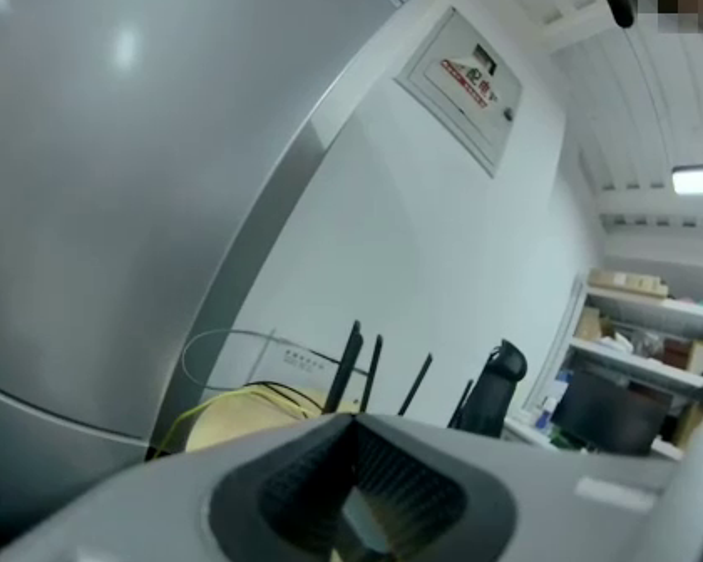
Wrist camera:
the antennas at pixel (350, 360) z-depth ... 256 millimetres
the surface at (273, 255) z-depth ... 546 millimetres
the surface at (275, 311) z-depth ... 562 millimetres
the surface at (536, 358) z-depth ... 1451 millimetres
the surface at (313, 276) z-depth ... 587 millimetres
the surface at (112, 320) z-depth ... 182 millimetres
